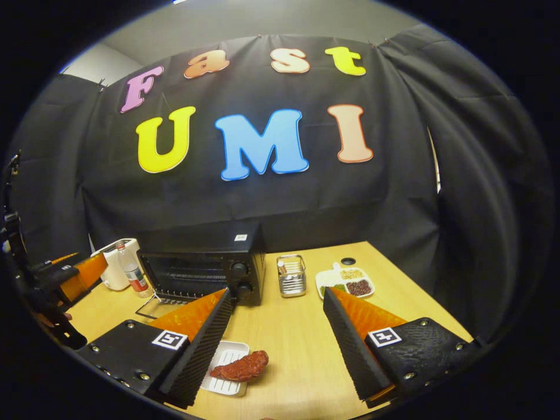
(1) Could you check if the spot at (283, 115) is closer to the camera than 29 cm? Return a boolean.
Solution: False
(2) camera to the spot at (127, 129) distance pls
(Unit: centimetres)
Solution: About 62.3 cm
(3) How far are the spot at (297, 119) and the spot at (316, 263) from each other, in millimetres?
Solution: About 625 mm
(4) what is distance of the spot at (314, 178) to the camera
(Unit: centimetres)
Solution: About 70.9 cm
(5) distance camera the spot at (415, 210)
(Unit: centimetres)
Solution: About 70.5 cm
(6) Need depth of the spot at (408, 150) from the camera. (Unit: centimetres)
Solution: About 66.5 cm
